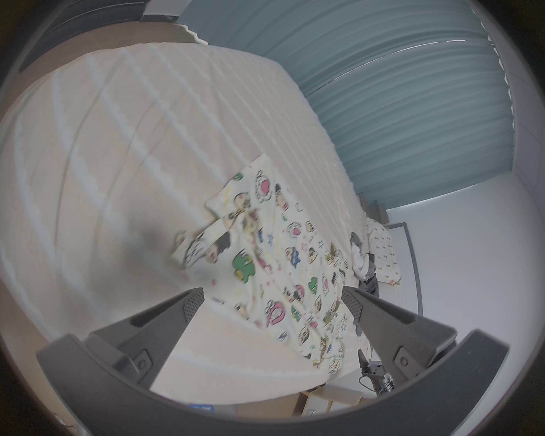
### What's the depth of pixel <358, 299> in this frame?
Maybe 7.0 cm.

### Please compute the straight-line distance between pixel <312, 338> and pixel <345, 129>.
approx 154.1 cm

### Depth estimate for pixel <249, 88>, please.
About 36.8 cm.

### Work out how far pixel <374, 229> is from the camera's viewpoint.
I'd say 129.0 cm.

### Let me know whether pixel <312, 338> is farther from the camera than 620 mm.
no

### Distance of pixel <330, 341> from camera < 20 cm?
no

